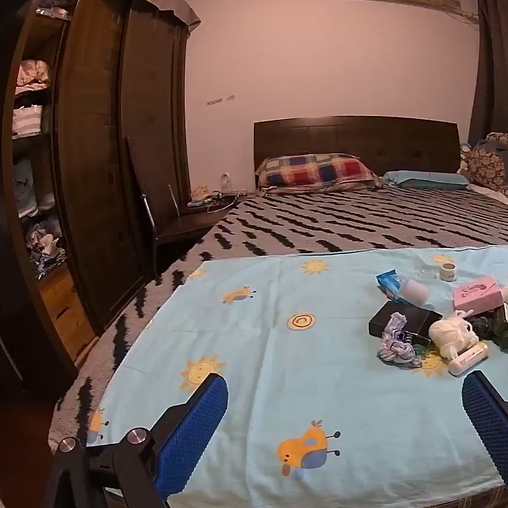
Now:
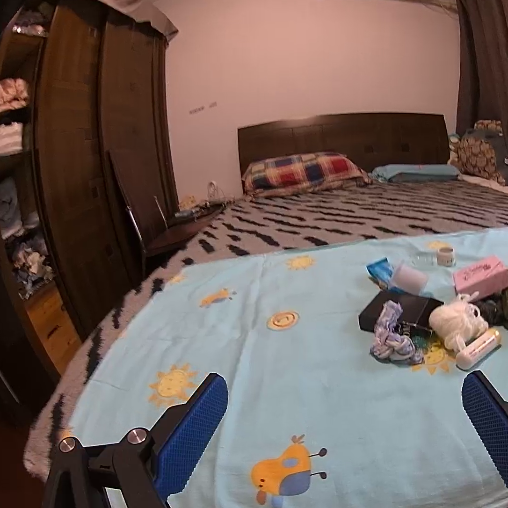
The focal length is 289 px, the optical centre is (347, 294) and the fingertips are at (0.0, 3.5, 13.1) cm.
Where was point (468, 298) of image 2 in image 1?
[463, 314]
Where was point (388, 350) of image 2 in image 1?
[393, 354]
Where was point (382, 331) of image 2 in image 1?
[389, 338]
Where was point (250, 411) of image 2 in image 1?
[275, 400]
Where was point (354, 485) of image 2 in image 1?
[361, 462]
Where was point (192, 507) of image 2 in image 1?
[224, 479]
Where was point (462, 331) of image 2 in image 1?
[455, 343]
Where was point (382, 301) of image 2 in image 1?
[390, 312]
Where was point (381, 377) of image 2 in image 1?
[385, 376]
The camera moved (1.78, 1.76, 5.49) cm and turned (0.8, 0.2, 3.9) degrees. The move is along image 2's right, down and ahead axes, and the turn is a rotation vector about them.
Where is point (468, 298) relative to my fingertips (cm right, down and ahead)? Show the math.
Same point in image 1: (463, 314)
Lens distortion: too large to triangulate
Depth ≈ 32.4 cm
Right of the camera ≈ 14.5 cm
Down from the camera ≈ 0.5 cm
Offset = (right, down, depth) - fingertips = (14.5, 0.5, 32.4) - (0.0, 3.5, 13.1) = (14.5, -3.0, 19.3) cm
Between the fingers? no
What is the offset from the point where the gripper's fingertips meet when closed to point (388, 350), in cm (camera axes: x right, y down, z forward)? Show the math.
Same point in image 1: (393, 354)
Lens distortion: small
With the camera's turn undone = (393, 354) rotated by (-0.8, -0.2, -3.9) degrees = (396, 355)
Shift in x = 396 - 388 = 8 px, too small to triangulate
Depth ≈ 28.8 cm
Right of the camera ≈ 4.2 cm
Down from the camera ≈ 5.7 cm
Offset = (right, down, depth) - fingertips = (4.2, 5.7, 28.8) - (0.0, 3.5, 13.1) = (4.2, 2.2, 15.7) cm
Between the fingers? no
